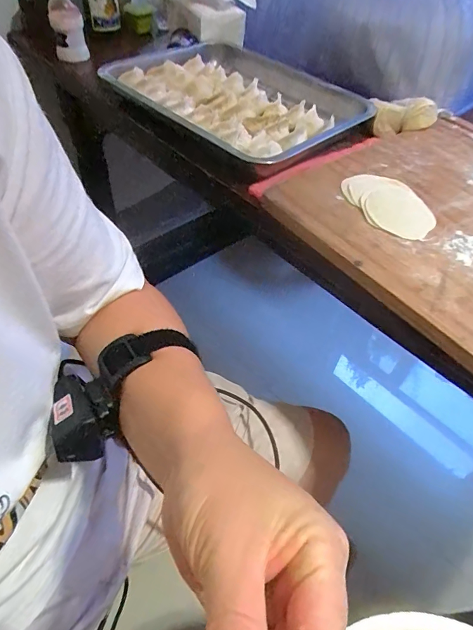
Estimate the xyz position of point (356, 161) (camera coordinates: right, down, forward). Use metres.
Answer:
(0.155, -0.198, 0.519)

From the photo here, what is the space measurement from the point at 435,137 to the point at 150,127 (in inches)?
16.13

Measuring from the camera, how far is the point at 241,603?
14.1 centimetres

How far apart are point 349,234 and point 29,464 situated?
34.9 centimetres

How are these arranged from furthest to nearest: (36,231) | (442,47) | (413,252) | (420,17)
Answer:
(442,47) > (420,17) > (413,252) > (36,231)

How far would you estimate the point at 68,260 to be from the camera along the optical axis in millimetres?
273

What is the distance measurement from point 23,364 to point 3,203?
0.331ft

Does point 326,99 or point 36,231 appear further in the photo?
point 326,99

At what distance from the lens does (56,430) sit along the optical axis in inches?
10.57

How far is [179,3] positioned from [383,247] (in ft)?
2.235

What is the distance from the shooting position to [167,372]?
0.862 ft

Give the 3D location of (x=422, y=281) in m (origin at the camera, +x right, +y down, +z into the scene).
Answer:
(0.175, -0.032, 0.377)

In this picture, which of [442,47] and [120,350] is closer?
[120,350]

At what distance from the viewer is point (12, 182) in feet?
0.720

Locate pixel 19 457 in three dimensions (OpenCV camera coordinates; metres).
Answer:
(-0.138, 0.090, 0.255)

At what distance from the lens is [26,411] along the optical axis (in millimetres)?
261

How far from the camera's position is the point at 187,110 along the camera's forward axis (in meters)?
0.593

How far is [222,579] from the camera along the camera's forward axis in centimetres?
14.6

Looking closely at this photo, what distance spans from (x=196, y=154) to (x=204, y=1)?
0.411m

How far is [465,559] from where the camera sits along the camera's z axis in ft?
3.890

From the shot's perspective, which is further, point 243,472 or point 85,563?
point 85,563

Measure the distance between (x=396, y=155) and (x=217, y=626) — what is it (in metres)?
0.559

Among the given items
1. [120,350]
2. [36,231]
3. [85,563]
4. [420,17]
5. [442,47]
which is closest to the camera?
[36,231]
